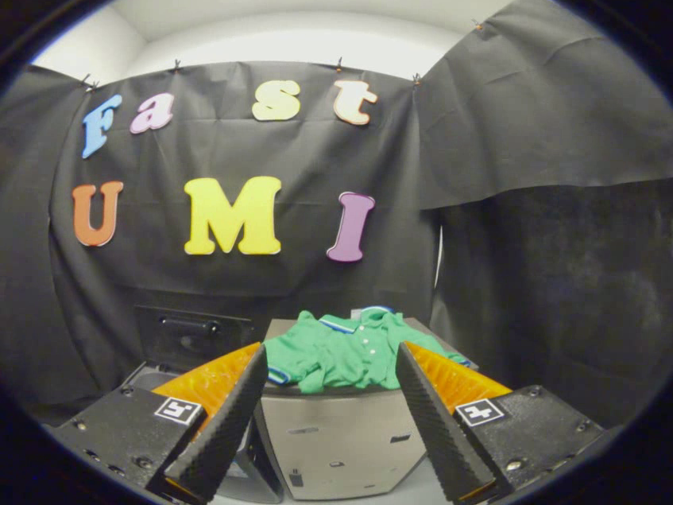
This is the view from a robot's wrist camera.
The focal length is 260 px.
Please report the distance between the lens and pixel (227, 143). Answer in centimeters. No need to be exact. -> 84 centimeters
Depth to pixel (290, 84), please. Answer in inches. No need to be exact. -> 34 inches
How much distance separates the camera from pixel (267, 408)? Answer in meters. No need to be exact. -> 0.33 meters
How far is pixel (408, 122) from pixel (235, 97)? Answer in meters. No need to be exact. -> 0.77 meters
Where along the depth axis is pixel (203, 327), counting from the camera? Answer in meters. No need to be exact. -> 0.57 meters
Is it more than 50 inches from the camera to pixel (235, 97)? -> no
